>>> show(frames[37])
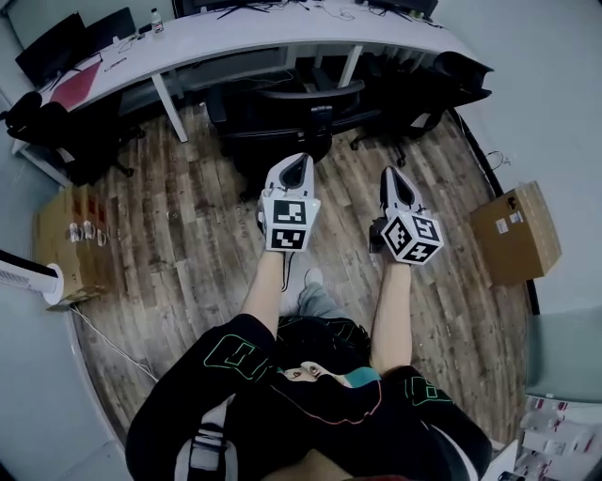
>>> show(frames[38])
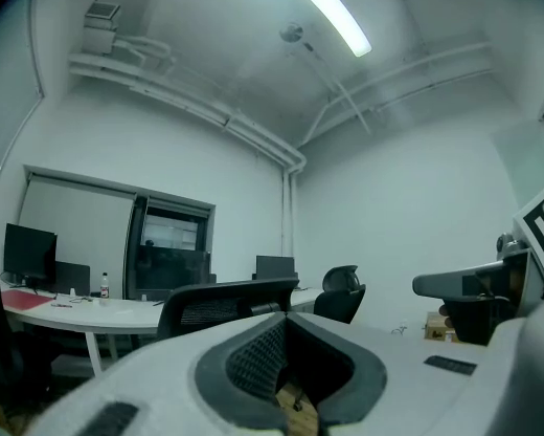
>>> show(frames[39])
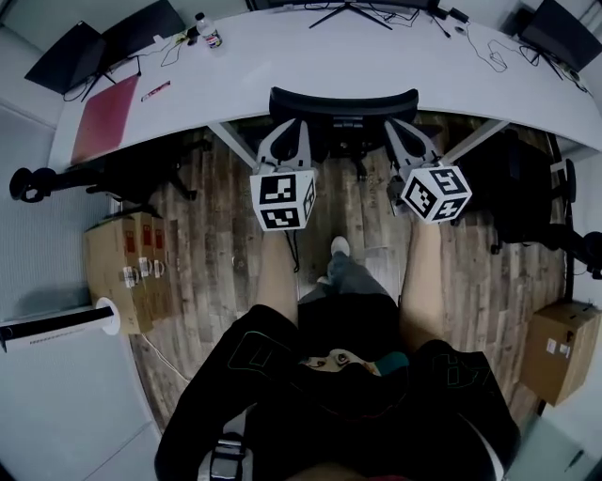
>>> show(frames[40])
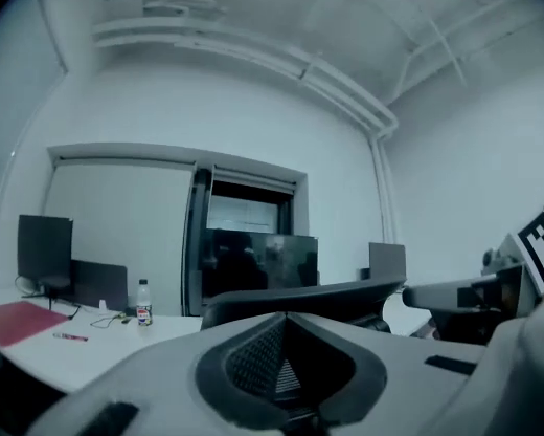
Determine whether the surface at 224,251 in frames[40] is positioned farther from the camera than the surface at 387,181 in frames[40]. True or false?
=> False
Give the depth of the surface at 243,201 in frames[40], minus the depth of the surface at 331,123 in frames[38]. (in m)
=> -0.97
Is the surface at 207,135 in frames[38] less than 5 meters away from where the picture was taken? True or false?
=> True
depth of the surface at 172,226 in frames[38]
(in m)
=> 1.89
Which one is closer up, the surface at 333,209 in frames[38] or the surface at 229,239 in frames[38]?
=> surface at 229,239 in frames[38]
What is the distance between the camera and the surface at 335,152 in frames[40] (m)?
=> 1.61
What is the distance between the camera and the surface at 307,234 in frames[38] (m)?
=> 2.60
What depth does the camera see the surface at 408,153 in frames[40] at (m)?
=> 1.70
